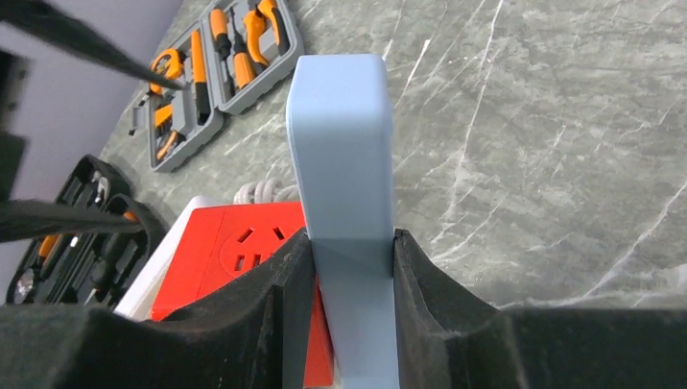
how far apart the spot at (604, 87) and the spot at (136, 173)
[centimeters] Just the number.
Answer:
57.1
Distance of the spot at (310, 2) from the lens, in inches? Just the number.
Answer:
18.9
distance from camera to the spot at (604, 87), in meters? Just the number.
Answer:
0.259
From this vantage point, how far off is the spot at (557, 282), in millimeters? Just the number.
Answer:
244
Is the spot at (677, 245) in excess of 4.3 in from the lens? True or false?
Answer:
true
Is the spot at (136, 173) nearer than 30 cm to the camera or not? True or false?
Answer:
false
